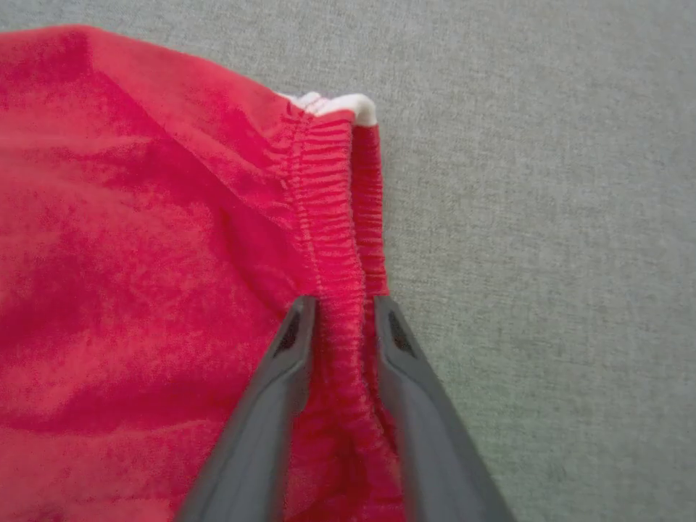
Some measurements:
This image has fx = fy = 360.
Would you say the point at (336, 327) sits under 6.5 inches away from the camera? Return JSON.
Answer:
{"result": true}
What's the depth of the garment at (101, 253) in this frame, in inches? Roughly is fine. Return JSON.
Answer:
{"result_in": 4}
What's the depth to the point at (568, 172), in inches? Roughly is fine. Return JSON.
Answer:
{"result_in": 6}
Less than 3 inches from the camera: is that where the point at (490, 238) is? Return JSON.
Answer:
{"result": false}
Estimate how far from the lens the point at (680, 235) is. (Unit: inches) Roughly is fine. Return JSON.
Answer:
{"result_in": 5}
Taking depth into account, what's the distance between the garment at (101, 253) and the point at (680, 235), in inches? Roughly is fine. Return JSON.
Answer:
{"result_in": 8}
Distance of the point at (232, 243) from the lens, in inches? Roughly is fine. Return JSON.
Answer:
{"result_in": 5}
